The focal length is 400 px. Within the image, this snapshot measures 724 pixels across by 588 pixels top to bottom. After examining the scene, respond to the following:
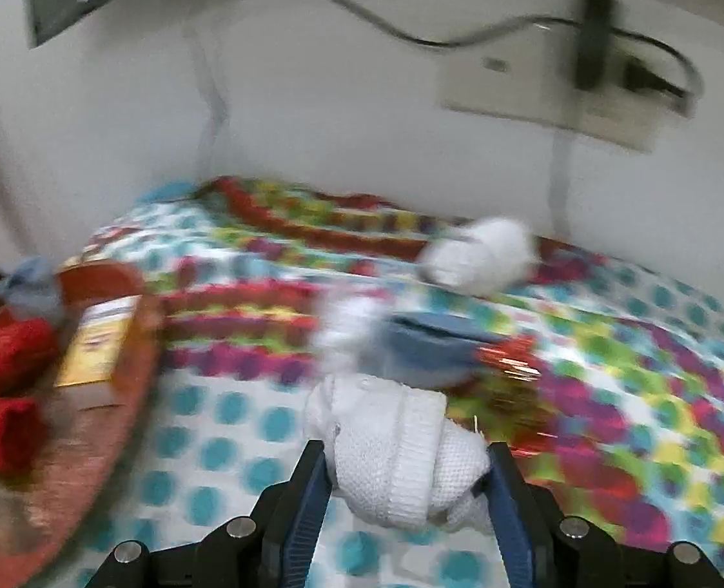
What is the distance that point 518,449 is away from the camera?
19.2 centimetres

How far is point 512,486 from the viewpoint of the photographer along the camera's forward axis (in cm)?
8.2

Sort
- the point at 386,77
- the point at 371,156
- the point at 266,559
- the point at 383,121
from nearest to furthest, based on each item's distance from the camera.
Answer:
the point at 266,559, the point at 386,77, the point at 383,121, the point at 371,156

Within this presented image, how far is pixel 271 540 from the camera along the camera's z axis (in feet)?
0.222

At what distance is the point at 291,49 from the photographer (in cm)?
32.1

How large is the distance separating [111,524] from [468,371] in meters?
0.233

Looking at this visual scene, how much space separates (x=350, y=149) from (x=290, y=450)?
279 mm

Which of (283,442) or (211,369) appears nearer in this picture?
(283,442)

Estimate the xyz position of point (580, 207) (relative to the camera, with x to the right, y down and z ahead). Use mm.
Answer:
(182, -80, 297)

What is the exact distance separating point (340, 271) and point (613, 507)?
26.0 cm

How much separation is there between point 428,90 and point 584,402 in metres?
0.266

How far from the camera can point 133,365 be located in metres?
0.259

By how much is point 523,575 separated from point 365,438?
0.055 meters

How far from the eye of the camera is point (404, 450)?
9.8 cm

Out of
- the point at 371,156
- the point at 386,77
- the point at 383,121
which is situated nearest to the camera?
the point at 386,77

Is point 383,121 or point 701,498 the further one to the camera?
point 383,121

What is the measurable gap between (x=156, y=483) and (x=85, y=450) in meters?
0.074

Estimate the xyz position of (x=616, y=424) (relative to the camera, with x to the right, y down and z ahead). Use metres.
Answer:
(0.152, 0.075, 0.193)

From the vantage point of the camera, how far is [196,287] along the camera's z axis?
1.093ft

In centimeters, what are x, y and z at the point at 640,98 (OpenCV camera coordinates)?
(19.4, -15.4, 21.3)

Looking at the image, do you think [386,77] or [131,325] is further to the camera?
[386,77]

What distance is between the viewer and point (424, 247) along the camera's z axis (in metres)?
0.340

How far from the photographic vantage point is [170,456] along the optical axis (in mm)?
209
